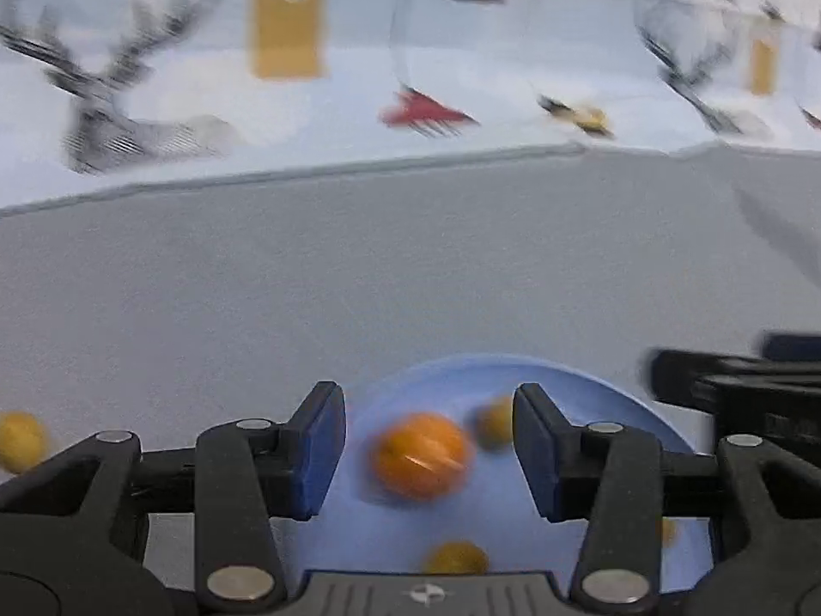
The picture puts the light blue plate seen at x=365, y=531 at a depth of 24 cm.
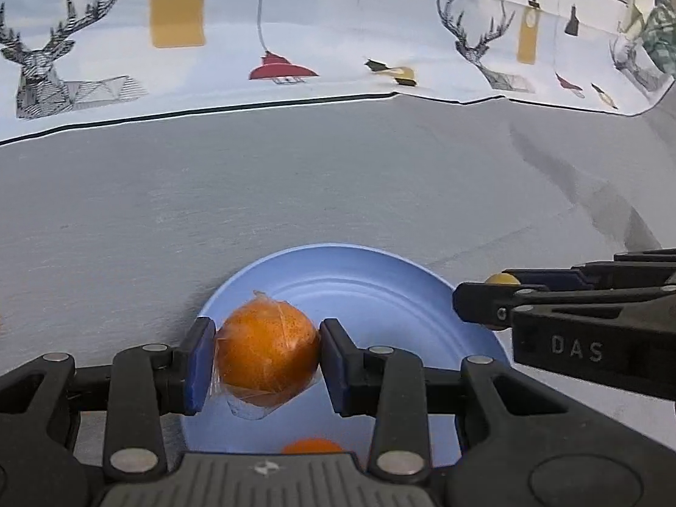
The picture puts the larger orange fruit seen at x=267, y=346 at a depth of 14 cm.
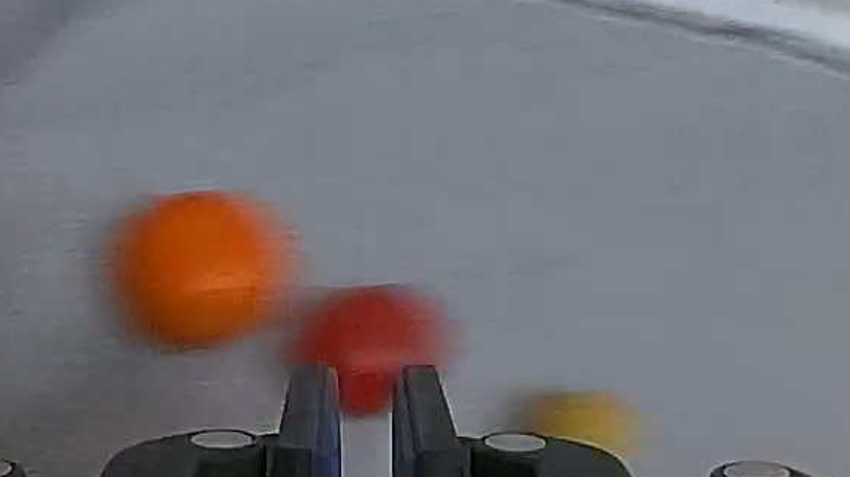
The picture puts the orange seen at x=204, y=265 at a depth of 26 cm.
